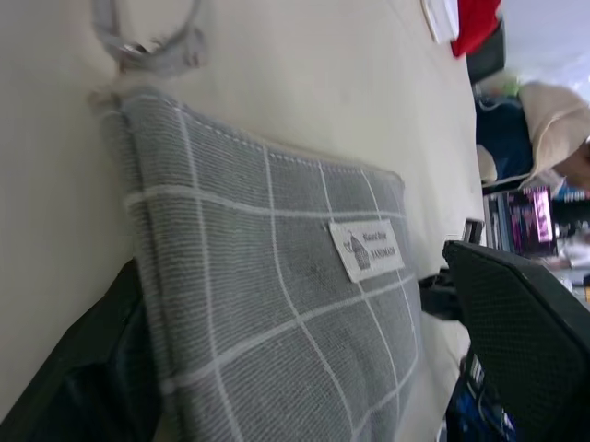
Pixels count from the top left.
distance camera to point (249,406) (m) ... 0.074
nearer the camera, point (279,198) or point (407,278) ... point (279,198)
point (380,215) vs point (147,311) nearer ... point (147,311)
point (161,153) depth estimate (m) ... 0.069
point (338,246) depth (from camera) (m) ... 0.132
